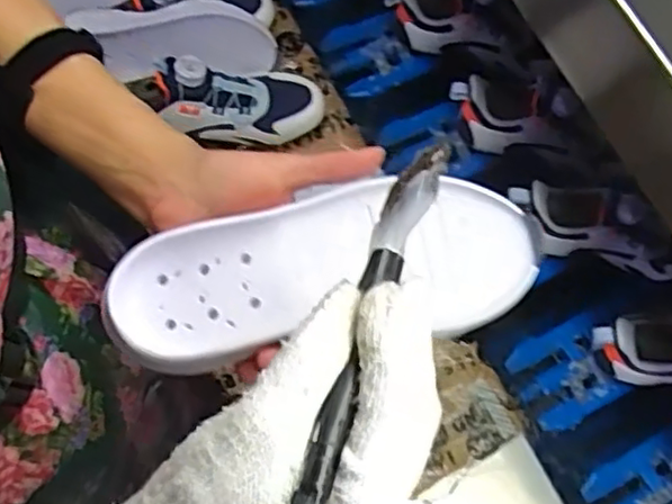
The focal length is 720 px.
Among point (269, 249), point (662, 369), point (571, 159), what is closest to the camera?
point (269, 249)

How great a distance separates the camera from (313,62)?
0.791m

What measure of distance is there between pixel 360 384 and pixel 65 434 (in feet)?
0.799

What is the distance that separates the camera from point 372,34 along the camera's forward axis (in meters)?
0.835

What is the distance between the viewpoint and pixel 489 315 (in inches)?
14.78

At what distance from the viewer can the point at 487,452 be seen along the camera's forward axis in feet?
2.168

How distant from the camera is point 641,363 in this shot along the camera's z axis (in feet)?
2.190

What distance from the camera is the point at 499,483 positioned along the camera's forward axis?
653 millimetres

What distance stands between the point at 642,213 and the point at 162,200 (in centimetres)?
46.3

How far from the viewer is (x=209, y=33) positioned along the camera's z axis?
2.351 ft

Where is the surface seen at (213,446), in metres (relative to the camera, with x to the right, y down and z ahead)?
(-0.046, 0.073, 0.267)

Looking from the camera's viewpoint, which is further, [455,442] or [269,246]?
[455,442]

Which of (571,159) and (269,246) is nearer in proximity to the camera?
(269,246)

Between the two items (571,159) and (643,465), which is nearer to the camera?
(643,465)

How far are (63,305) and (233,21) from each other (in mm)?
377

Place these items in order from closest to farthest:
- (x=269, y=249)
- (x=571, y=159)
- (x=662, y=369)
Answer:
(x=269, y=249), (x=662, y=369), (x=571, y=159)

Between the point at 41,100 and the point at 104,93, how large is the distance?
0.036 meters

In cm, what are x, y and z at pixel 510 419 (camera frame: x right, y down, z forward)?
(16.4, 15.8, 67.0)

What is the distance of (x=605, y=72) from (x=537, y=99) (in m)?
0.083

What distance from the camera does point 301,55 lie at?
2.603 ft

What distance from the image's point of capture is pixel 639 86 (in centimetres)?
71.3

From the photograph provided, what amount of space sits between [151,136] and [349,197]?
124mm

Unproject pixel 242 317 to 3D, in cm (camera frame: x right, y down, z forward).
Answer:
(-5.0, 3.5, 38.3)
